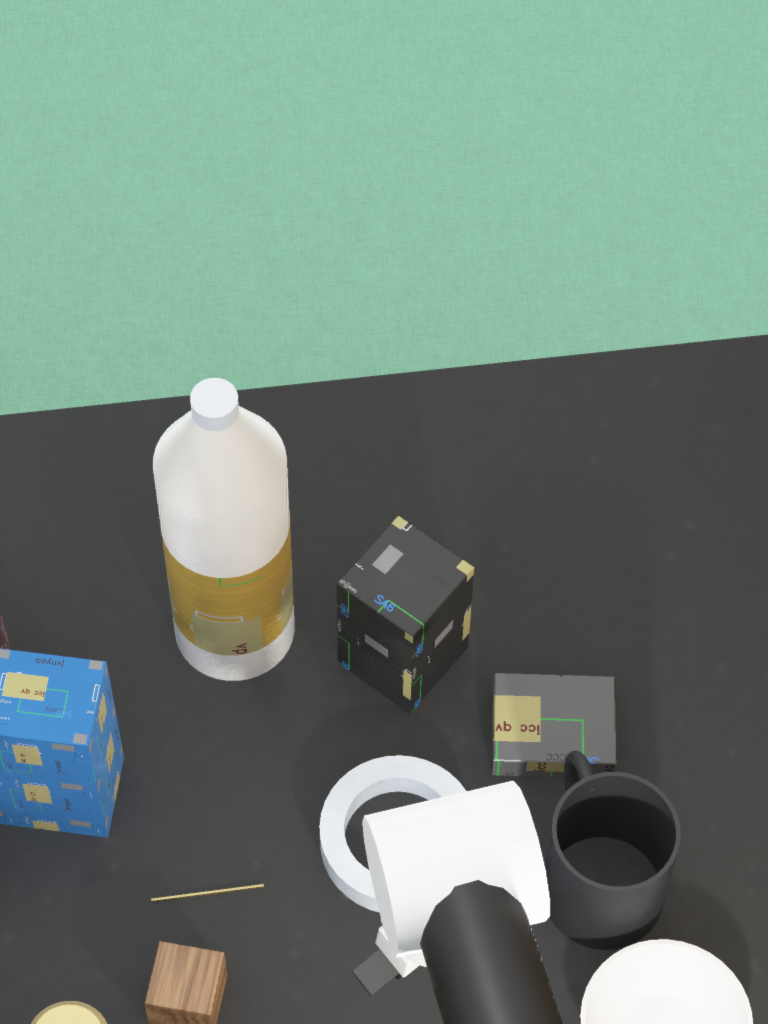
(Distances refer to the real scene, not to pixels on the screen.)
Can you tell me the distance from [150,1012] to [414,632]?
1.015 ft

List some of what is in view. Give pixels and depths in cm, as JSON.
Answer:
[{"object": "cube", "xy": [185, 985], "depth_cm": 172.8}]

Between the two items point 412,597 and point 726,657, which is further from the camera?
point 726,657

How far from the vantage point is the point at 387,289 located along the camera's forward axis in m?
2.881

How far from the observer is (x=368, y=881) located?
178.8cm

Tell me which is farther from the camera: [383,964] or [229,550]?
[229,550]

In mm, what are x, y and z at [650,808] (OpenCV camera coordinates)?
(180, 200, 1758)

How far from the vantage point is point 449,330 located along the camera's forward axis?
285.4 cm

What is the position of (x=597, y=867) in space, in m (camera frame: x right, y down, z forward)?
(0.149, 0.248, 1.816)

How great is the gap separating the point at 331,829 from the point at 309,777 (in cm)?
5.8

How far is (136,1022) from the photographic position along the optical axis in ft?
5.777

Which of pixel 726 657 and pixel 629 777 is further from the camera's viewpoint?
pixel 726 657

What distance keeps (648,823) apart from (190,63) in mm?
1517

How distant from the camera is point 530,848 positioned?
4.706 feet

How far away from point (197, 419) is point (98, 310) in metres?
1.244

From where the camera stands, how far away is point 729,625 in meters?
1.917

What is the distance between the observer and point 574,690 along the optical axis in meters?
1.860

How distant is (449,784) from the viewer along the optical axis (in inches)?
71.83
